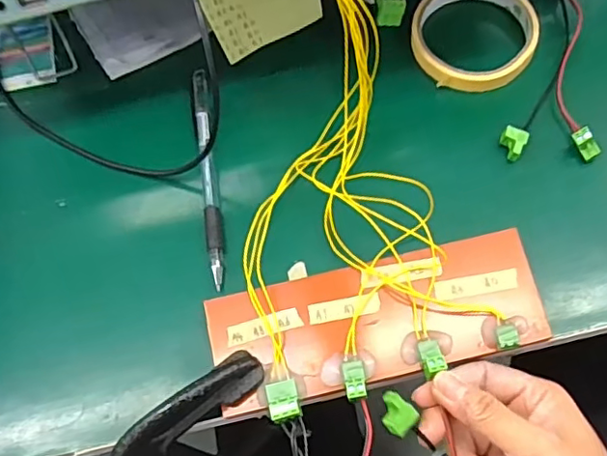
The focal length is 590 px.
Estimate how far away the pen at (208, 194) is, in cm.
38.6
